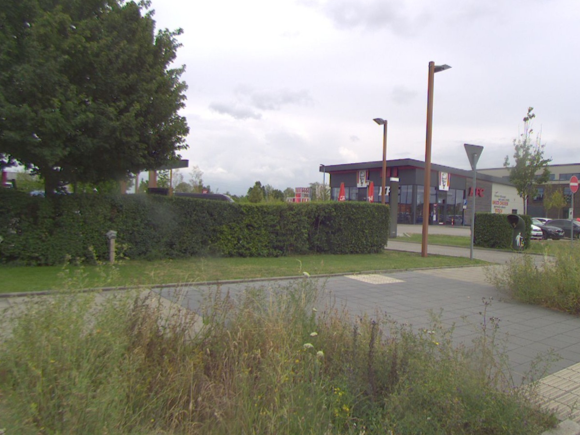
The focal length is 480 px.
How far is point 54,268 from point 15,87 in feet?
9.44

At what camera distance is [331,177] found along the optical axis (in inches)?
2370

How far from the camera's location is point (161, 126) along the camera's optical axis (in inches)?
372

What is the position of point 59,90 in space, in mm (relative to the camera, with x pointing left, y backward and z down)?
(3716, -8137, -1984)

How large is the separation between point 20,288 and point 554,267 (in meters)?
7.65

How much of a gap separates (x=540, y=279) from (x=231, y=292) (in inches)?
193

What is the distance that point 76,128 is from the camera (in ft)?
29.5

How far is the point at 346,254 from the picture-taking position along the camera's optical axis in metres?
13.3

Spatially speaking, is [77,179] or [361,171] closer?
[77,179]

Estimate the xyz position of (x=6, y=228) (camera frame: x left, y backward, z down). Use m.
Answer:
(5.11, -9.18, 0.19)

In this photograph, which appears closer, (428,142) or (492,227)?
(428,142)

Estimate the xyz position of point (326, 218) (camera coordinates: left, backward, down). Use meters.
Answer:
(-1.08, -13.75, 0.04)

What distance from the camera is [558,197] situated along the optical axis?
57.1 metres

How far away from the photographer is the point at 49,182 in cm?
1005

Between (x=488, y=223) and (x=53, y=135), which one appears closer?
(x=53, y=135)

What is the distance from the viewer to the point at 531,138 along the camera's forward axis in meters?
20.7

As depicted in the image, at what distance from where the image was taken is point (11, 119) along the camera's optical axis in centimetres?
763

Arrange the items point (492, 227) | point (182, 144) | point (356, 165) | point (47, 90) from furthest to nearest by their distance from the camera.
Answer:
point (356, 165)
point (492, 227)
point (182, 144)
point (47, 90)

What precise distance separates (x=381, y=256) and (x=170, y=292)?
751 cm

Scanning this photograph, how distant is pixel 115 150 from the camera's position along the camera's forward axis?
9409 mm

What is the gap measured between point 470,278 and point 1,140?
8939 mm

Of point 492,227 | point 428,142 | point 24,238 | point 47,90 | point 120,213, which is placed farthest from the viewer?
point 492,227

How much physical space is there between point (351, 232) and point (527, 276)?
6.68 metres
